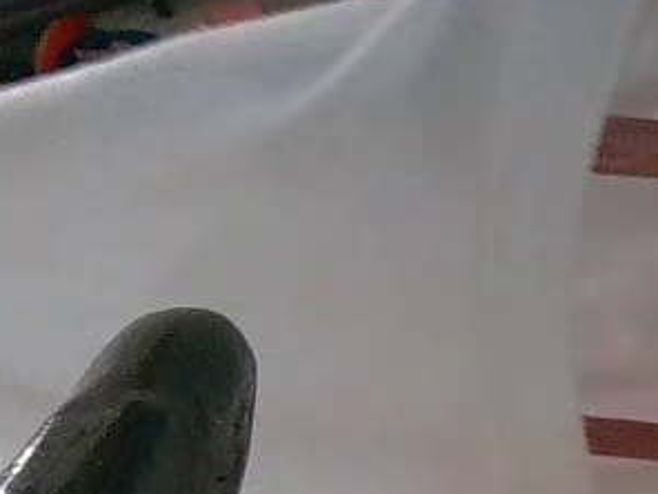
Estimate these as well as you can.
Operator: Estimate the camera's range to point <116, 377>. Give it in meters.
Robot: Roughly 0.083 m.
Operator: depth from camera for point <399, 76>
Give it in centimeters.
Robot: Point <399, 76> sits about 12.6 cm away.
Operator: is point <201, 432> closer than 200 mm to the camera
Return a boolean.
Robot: True
